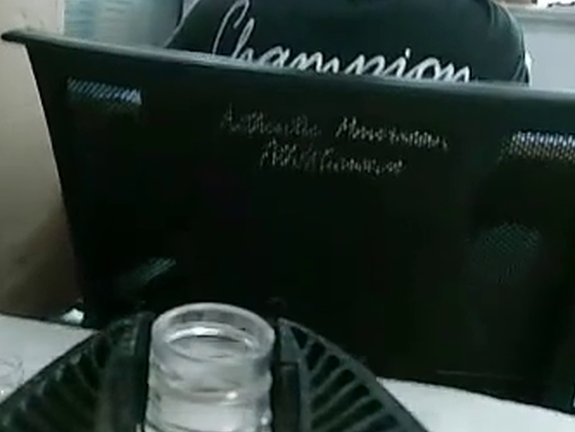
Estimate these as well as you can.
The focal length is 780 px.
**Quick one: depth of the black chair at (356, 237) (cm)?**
61.4

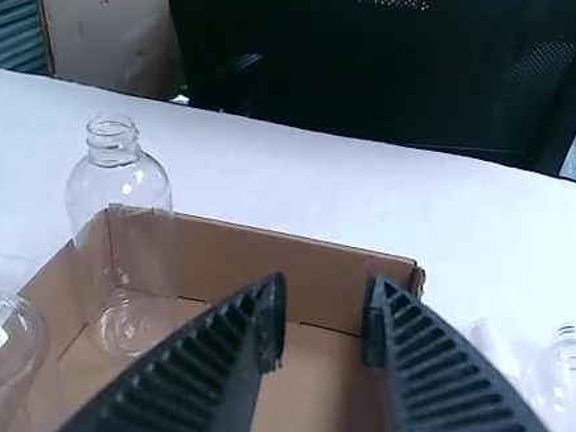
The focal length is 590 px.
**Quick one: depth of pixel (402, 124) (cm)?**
70.9

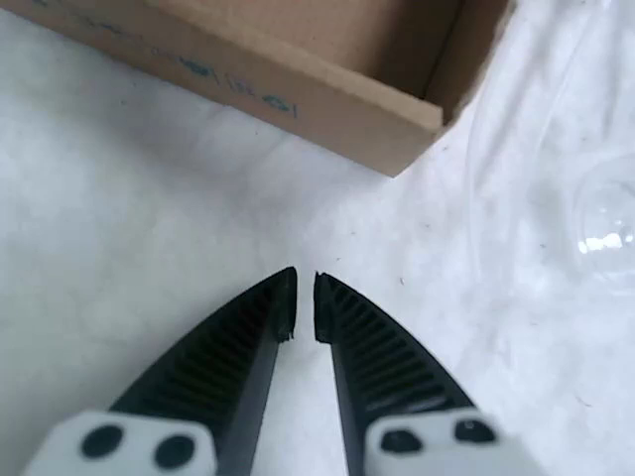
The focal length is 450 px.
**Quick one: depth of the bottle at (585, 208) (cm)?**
15.1

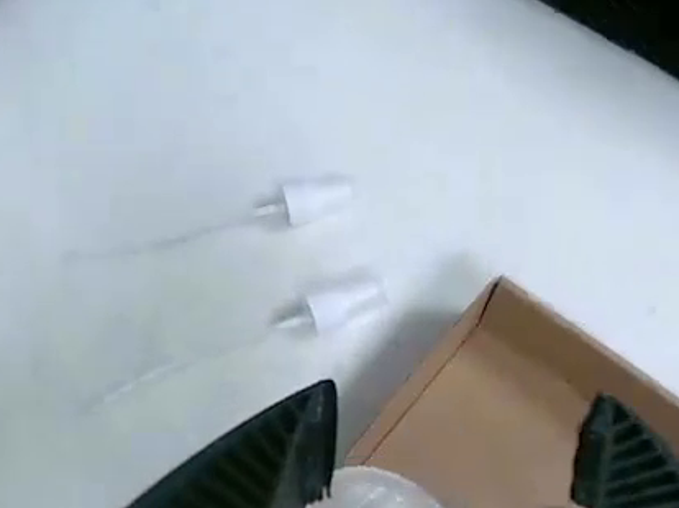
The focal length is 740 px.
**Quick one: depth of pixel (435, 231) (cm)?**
42.1

